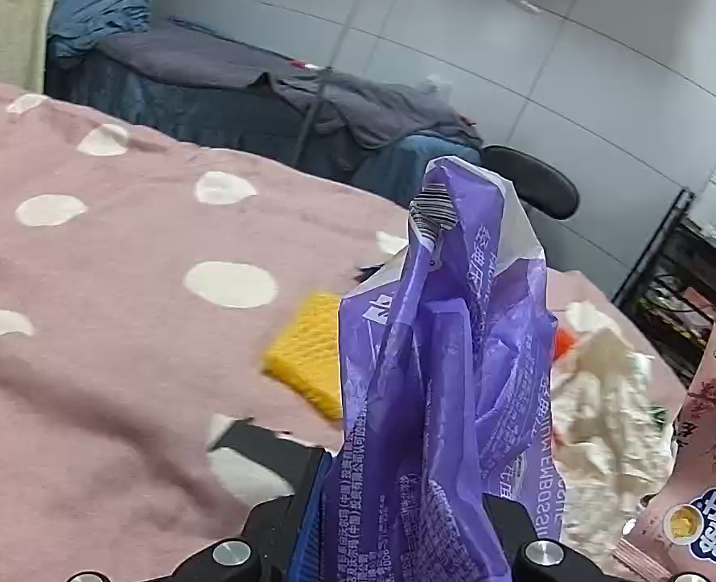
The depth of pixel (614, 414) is 0.249 m.
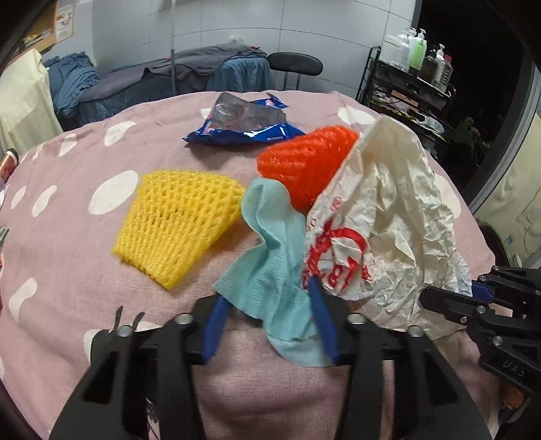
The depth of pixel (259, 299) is 0.100 m.
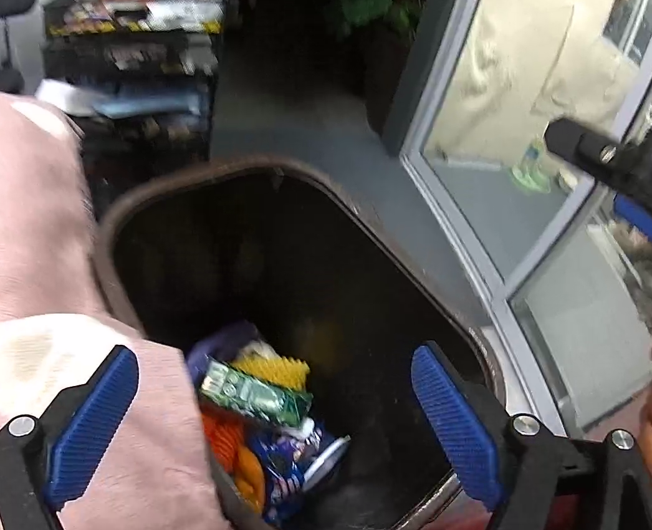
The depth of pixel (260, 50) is 2.360 m.
